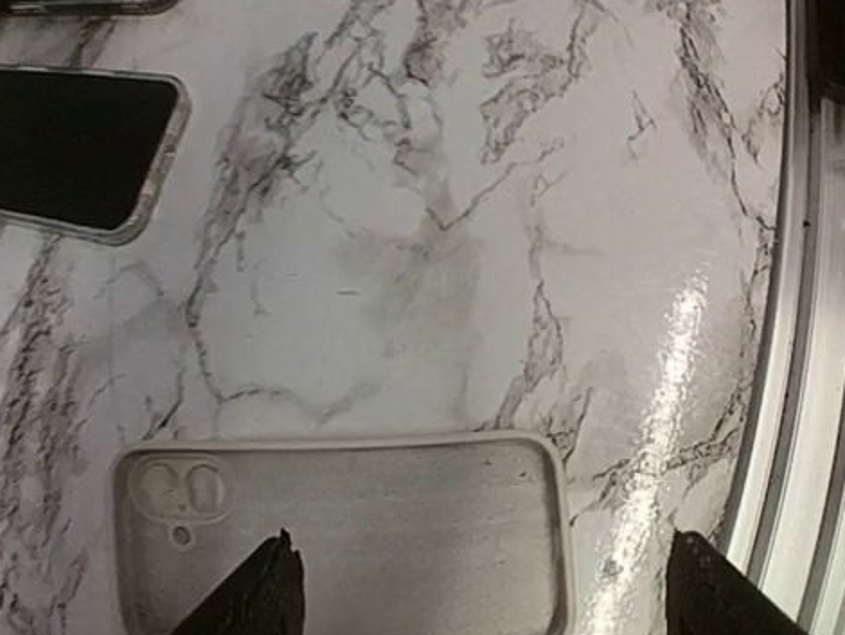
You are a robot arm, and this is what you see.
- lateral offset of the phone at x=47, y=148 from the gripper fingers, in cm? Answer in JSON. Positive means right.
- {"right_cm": -18.4}
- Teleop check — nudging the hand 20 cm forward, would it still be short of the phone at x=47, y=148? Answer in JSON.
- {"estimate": false}
